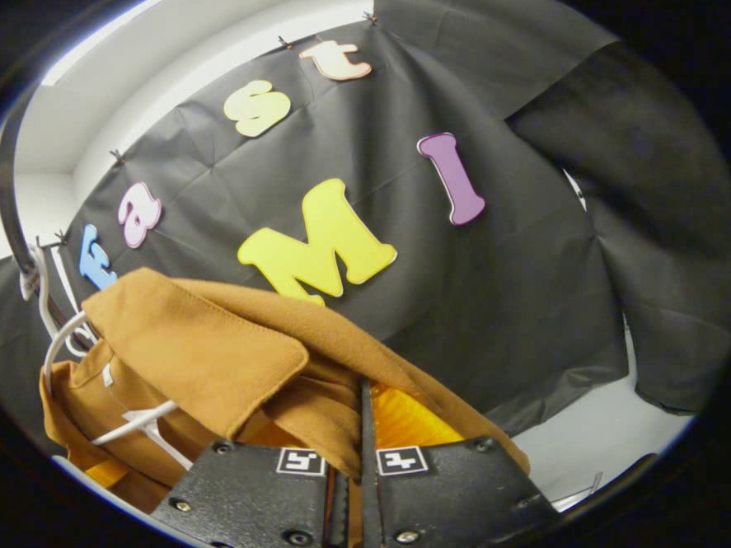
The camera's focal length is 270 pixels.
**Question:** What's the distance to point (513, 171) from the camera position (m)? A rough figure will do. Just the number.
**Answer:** 0.72

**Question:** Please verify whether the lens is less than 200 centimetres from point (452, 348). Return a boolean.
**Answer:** True

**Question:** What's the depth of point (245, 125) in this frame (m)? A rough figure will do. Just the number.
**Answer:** 0.68

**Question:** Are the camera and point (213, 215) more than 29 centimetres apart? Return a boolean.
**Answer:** True

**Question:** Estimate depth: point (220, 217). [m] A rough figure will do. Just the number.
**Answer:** 0.68

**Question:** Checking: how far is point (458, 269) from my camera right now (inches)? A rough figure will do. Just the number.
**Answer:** 30

